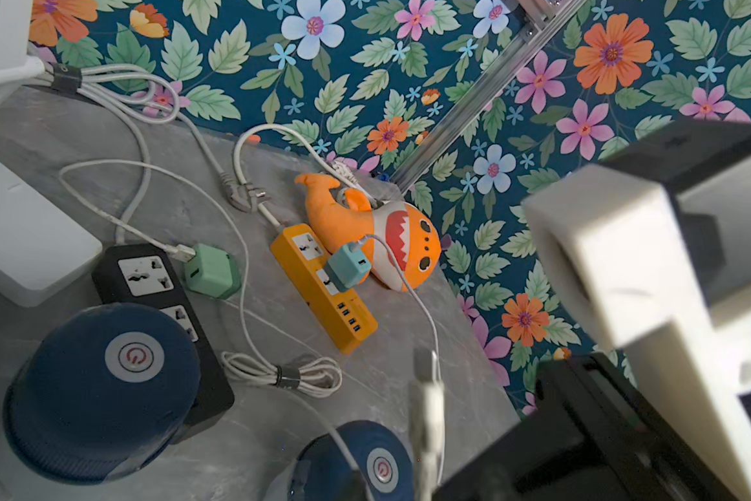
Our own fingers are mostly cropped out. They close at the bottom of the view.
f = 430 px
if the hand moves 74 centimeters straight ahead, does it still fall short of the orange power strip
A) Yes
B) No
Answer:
B) No
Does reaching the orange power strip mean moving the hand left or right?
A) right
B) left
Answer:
B) left
